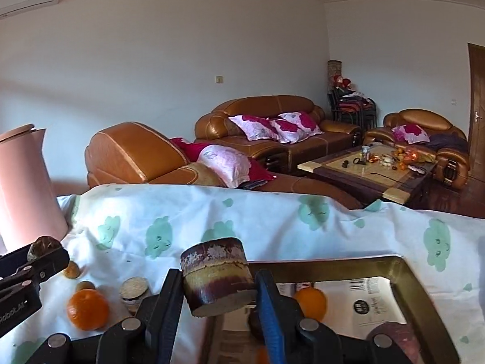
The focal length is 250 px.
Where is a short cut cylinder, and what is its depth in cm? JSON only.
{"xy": [217, 275], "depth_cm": 10.5}
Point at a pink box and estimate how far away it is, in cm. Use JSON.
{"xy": [420, 290], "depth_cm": 16.8}
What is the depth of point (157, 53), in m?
2.141
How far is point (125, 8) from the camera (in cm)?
176.8
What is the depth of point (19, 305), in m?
0.105
